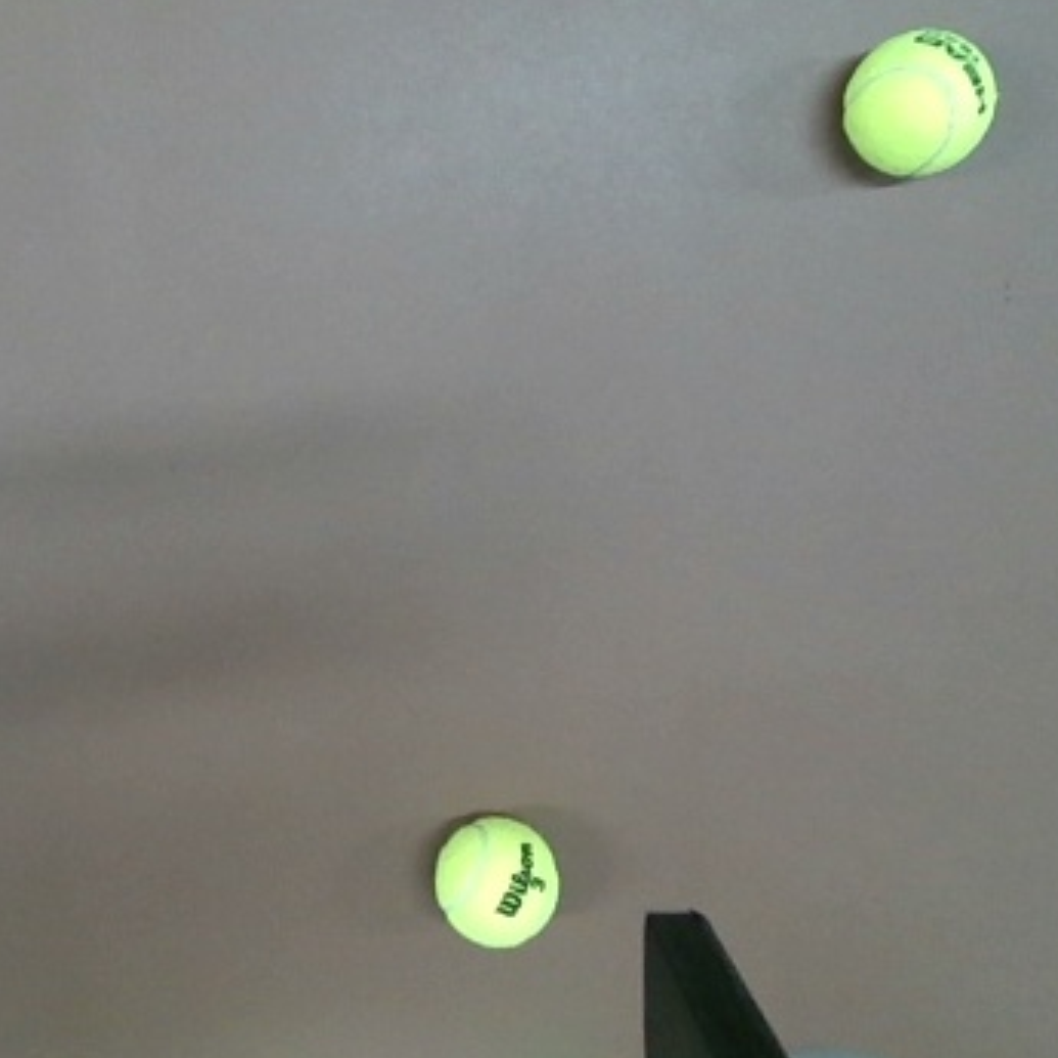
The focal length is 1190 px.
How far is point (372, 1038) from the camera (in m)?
0.72
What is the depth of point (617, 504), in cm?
64.3
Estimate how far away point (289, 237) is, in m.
0.61
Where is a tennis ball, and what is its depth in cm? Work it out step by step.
Pixel: (924, 84)
Opposite edges: (920, 29), (920, 176)
Size in pixels = 176 − 29 = 147 px
Actual size ≈ 6.7 cm
Distance from the camera = focal length × actual size ÷ size in pixels = 1190 × 6.7 ÷ 147 = 54.2 cm
